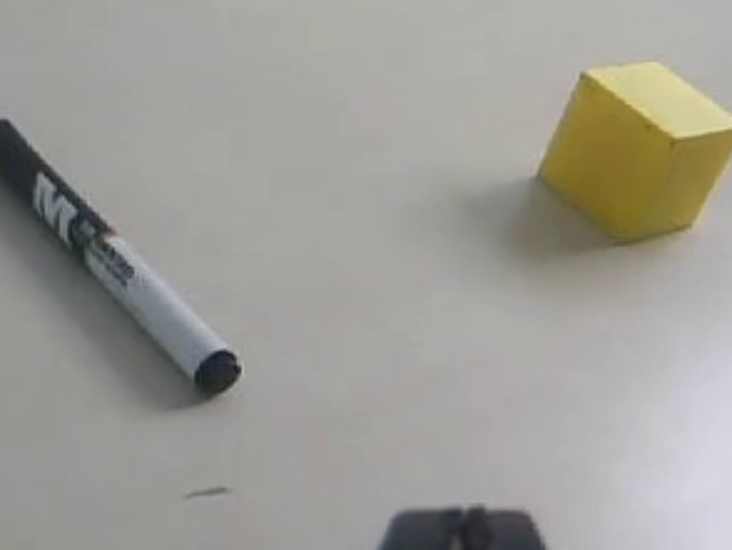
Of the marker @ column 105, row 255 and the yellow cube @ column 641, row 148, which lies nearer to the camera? the marker
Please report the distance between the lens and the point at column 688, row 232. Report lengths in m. around 0.591 meters
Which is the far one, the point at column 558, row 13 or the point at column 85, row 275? the point at column 558, row 13
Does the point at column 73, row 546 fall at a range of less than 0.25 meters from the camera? no
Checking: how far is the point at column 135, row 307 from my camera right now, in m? around 0.415 meters
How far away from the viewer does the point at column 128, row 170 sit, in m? around 0.494 meters
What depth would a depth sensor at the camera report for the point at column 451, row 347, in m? around 0.460 meters
